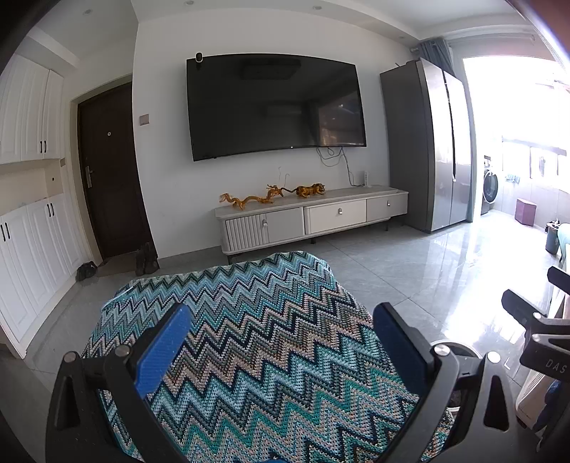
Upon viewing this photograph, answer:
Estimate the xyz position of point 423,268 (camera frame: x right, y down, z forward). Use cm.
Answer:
(100.0, 20.3, 130.4)

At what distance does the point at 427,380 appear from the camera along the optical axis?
0.053 metres

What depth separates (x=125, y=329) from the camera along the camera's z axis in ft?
1.195

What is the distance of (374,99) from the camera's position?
72.05 inches

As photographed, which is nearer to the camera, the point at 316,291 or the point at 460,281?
the point at 316,291

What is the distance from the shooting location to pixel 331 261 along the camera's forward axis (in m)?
1.570

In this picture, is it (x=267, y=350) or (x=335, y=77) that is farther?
(x=335, y=77)

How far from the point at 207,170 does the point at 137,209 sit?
3.667ft

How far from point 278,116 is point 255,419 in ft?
6.076

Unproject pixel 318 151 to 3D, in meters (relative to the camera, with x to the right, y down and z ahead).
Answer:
(0.330, -0.801, 1.846)

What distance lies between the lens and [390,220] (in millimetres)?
2183

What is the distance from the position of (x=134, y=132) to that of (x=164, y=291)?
156.0 centimetres

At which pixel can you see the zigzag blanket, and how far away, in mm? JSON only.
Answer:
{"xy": [249, 331], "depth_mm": 373}

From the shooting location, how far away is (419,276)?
1227 millimetres

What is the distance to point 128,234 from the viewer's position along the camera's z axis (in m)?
2.069

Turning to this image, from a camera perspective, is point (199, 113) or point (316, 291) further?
point (199, 113)

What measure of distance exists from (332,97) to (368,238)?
135.2cm

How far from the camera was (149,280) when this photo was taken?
0.555 m
